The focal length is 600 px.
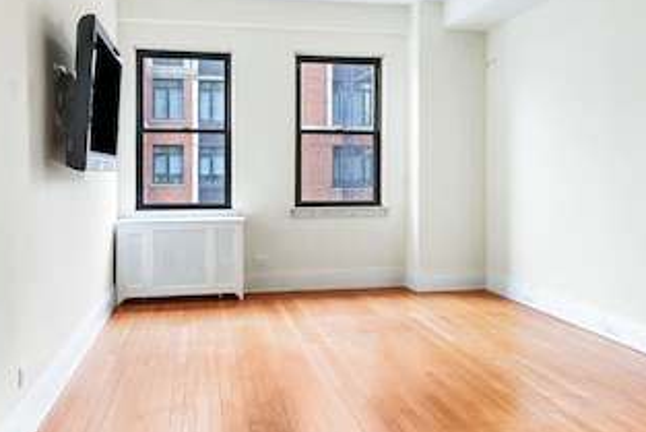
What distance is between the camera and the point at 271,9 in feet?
19.1

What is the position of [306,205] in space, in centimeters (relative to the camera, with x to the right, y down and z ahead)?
(-16, -12, 608)

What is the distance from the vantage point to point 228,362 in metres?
3.77

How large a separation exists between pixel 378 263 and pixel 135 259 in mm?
2382

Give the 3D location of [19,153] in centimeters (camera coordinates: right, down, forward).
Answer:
(-126, -26, 252)

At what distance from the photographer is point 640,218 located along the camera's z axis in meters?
3.98

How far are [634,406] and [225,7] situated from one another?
4.70m

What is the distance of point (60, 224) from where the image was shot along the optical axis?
331 cm

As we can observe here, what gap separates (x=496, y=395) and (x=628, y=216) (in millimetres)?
1760

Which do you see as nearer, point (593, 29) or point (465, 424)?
point (465, 424)

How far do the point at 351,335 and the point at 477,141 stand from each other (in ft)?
8.73

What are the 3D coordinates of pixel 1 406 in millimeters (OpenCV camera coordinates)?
(-1208, 706, 2345)

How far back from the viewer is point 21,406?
2585 millimetres

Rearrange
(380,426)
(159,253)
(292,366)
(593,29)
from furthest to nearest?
(159,253)
(593,29)
(292,366)
(380,426)

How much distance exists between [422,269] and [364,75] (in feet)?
6.79

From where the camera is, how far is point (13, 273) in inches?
97.4

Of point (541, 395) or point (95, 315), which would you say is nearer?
point (541, 395)

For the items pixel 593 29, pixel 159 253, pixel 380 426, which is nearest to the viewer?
pixel 380 426

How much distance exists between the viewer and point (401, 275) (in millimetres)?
6267

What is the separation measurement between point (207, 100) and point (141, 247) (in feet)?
5.14

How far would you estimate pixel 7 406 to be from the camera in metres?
2.42

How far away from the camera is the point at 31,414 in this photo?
2.72 meters
